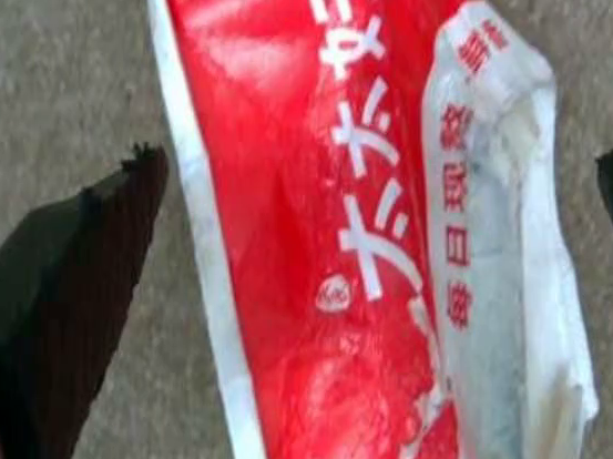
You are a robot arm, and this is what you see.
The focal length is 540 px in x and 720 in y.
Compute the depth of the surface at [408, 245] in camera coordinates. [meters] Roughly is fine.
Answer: 0.14 m.
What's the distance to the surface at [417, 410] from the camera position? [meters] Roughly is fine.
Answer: 0.14 m.
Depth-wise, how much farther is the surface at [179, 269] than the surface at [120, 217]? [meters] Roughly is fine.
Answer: 0.05 m.
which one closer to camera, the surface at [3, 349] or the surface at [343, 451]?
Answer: The surface at [3, 349].
